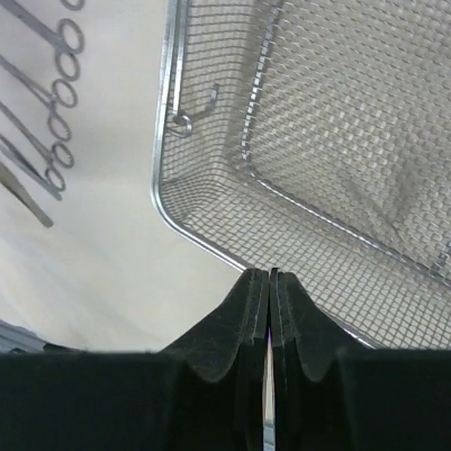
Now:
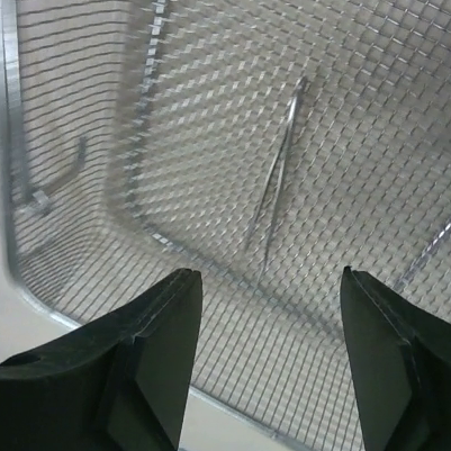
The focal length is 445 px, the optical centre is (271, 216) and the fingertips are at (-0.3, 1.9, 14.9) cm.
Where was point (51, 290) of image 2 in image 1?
[180, 215]
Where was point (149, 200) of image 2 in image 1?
[258, 150]
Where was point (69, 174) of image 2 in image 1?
[204, 113]
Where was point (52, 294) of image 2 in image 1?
[180, 217]
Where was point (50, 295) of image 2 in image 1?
[179, 218]
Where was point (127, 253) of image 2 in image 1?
[238, 198]
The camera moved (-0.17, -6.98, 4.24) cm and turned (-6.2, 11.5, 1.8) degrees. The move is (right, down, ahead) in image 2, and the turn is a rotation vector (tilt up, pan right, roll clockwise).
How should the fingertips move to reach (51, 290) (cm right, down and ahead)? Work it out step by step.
Match in image 1: (180, 215)
Lens distortion: small
Corrected for the turn = (180, 215) rotated by (6.2, -11.5, -1.8) degrees = (80, 169)
Shift in y = 169 − 290 = -121 px
Pixels from centre = 169 − 216 = -47 px
Depth = (focal length × move down − pixels from centre × move ahead) / shift = (445 × (-6.98) − (-47) × 4.24) / (-121) = (-3106.1 − (-199.28)) / (-121) = -2906.82 / (-121) = 24.0 cm
Right of the camera = (x − centre x) × depth / focal length = (51 − 271) × 24.0 / 445 = -11.9 cm
Down from the camera = (y − centre y) × depth / focal length = (290 − 216) × 24.0 / 445 = 4.0 cm
Offset = (right, down, depth) − fingertips = (-11.9, 4.0, 24.0) − (-0.3, 1.9, 14.9) = (-11.6, 2.1, 9.1) cm
Between the fingers? no
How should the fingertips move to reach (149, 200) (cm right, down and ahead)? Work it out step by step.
Match in image 1: (258, 150)
Lens distortion: small
Corrected for the turn = (258, 150) rotated by (6.2, -11.5, -1.8) degrees = (162, 99)
Shift in y = 99 − 200 = -101 px
Pixels from centre = 99 − 216 = -117 px
Depth = (focal length × move down − pixels from centre × move ahead) / shift = (445 × (-6.98) − (-117) × 4.24) / (-101) = (-3106.1 − (-496.08)) / (-101) = -2610.02 / (-101) = 25.8 cm
Right of the camera = (x − centre x) × depth / focal length = (149 − 271) × 25.8 / 445 = -7.1 cm
Down from the camera = (y − centre y) × depth / focal length = (200 − 216) × 25.8 / 445 = -0.9 cm
Offset = (right, down, depth) − fingertips = (-7.1, -0.9, 25.8) − (-0.3, 1.9, 14.9) = (-6.8, -2.8, 10.9) cm
Between the fingers? no
